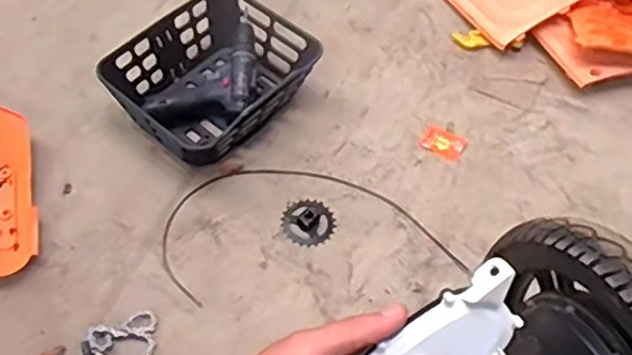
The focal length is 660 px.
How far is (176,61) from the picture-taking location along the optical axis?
121.3 centimetres

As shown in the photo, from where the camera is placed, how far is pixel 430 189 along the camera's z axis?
3.713ft

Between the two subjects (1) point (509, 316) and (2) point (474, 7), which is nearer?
(1) point (509, 316)

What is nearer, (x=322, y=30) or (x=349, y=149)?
(x=349, y=149)

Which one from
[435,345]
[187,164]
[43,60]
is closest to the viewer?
[435,345]

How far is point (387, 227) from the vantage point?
1.071 metres

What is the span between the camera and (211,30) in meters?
1.233

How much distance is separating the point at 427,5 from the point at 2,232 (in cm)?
93.1

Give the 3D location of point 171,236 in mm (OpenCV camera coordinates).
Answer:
(-231, 93, 1033)

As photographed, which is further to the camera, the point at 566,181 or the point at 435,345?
the point at 566,181

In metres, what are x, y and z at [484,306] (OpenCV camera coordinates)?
(0.091, 0.070, 0.364)

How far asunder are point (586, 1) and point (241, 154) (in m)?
0.736

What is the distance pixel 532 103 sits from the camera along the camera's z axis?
1.264 m

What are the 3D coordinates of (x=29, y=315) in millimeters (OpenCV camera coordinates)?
(-428, 205, 949)

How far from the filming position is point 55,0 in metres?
1.320

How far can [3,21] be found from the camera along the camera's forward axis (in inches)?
50.32

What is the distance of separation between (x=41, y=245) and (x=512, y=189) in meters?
0.779

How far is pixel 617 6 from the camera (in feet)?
4.387

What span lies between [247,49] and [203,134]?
17.1 centimetres

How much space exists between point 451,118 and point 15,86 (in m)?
0.800

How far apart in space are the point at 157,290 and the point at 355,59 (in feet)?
1.968

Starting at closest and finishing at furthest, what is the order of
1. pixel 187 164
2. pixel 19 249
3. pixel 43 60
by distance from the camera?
1. pixel 19 249
2. pixel 187 164
3. pixel 43 60

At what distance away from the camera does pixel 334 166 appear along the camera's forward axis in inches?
45.06
